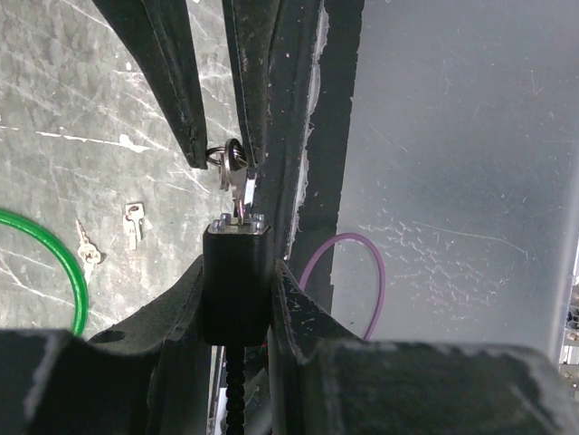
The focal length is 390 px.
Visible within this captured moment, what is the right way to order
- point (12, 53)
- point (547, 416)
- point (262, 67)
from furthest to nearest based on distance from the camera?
1. point (12, 53)
2. point (262, 67)
3. point (547, 416)

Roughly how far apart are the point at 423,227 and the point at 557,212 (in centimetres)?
22.2

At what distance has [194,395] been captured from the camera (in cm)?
9.6

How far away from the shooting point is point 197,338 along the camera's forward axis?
0.319 ft

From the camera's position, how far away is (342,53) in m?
0.47

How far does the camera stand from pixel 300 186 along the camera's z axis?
470mm

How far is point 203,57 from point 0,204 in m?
0.27

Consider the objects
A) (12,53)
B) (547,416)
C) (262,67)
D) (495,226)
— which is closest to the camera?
(547,416)

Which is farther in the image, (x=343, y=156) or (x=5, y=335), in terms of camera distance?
(x=343, y=156)

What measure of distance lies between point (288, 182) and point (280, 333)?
39.0 centimetres

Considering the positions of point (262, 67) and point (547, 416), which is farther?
point (262, 67)

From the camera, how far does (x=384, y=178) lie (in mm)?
501

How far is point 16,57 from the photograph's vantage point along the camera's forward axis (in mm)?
379

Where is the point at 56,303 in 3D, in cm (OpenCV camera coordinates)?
(-25.2, 9.3, 40.3)

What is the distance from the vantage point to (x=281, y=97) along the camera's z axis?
1.506 ft

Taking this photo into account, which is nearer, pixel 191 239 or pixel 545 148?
pixel 191 239

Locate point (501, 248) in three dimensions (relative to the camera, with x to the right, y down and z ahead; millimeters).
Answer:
(294, 44, 561)

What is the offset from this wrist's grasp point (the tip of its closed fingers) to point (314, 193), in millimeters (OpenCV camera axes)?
(46, -47, 326)

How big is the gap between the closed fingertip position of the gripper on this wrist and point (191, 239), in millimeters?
308

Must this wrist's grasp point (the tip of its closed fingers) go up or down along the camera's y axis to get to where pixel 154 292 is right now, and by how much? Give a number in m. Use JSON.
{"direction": "down", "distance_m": 0.066}

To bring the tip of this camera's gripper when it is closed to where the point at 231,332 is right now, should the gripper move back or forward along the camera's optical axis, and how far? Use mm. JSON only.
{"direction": "back", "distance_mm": 46}

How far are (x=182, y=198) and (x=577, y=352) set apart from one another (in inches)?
24.74

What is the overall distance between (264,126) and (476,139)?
1.651 feet

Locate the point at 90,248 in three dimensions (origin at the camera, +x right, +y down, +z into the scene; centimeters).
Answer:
(-21.6, 3.4, 40.8)

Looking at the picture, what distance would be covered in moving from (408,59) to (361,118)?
0.325 feet

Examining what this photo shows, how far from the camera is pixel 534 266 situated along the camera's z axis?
58.0 centimetres

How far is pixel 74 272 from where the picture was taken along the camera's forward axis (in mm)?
401
